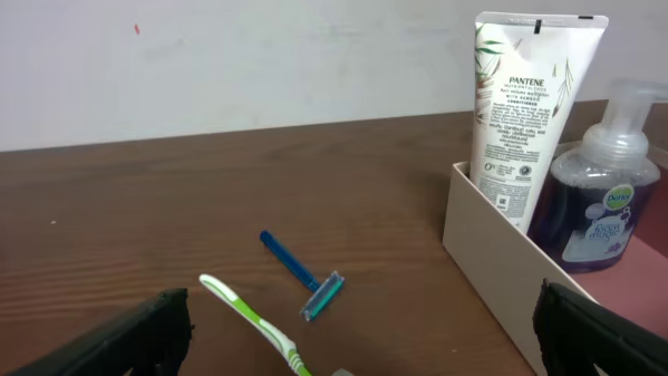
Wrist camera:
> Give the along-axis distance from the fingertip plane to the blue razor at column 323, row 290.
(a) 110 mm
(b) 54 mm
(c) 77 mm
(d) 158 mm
(d) 158 mm
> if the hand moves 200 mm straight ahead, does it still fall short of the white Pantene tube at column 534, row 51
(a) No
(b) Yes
(a) No
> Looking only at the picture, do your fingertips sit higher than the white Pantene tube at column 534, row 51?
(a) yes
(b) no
(b) no
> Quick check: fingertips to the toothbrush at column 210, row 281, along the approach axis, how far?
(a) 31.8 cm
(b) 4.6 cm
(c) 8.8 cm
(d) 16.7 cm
(d) 16.7 cm
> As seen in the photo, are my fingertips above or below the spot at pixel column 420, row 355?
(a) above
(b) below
(a) above
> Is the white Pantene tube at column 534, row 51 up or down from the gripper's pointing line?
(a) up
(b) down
(a) up
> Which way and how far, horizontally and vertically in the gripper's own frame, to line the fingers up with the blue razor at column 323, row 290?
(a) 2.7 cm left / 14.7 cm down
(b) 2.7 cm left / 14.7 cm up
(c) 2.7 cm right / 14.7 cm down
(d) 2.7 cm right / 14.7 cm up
(a) 2.7 cm left / 14.7 cm down
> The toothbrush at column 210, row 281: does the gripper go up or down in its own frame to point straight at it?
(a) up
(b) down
(b) down
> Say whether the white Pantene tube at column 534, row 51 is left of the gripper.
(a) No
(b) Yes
(a) No
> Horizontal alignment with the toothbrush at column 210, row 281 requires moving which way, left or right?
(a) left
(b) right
(a) left
